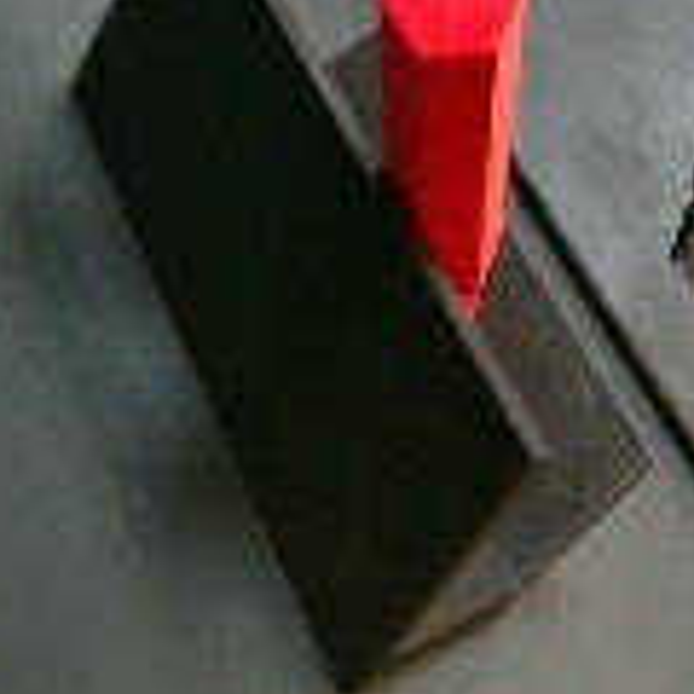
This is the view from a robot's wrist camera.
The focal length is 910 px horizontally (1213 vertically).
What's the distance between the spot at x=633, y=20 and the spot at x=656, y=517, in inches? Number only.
8.2
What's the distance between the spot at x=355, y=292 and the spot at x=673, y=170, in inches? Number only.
11.0
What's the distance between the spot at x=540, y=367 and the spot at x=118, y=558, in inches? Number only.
4.4
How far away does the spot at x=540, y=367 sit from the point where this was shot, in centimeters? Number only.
21.8
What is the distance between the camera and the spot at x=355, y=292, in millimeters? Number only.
158
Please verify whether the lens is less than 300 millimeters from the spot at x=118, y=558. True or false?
True.
